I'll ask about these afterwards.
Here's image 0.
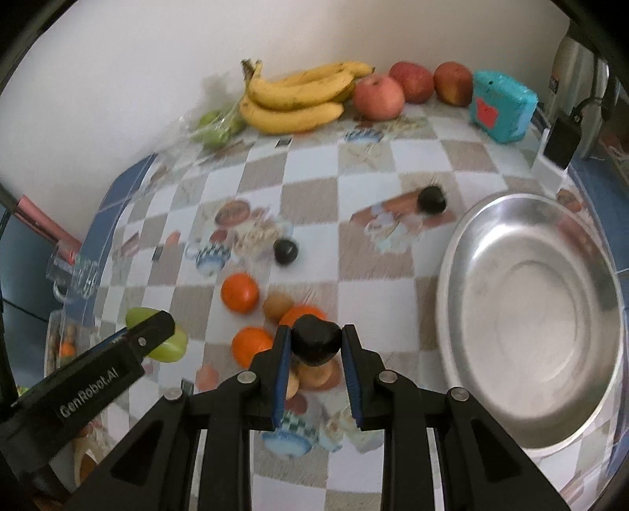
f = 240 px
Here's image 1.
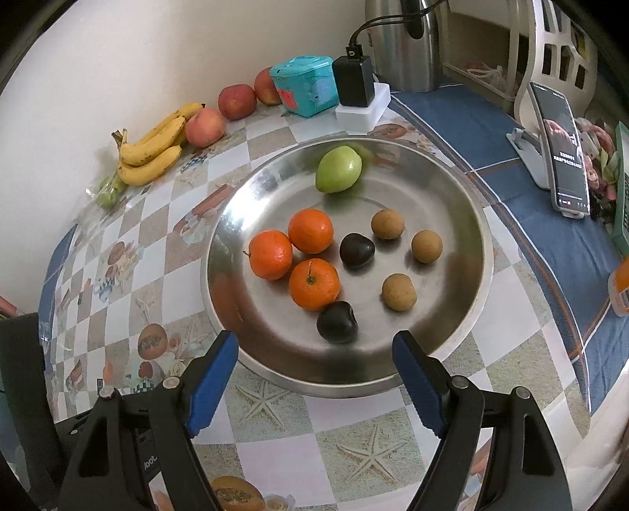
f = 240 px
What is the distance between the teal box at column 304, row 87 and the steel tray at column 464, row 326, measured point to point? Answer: 33.8 cm.
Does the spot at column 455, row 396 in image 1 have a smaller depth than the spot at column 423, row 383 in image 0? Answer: Yes.
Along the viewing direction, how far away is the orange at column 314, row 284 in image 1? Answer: 16.4 cm.
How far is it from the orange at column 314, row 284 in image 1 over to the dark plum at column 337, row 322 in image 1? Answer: 3.0 cm.
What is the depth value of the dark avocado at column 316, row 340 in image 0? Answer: 11.1 cm.
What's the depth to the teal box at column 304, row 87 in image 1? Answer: 26.5 cm.
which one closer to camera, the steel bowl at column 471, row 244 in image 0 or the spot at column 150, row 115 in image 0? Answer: The steel bowl at column 471, row 244 in image 0.
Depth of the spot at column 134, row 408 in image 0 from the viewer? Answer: 20.9 cm.
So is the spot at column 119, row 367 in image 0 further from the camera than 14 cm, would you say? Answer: No.
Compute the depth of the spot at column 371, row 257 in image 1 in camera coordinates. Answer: 18.2 cm.
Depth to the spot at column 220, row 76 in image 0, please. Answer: 33.6 cm.
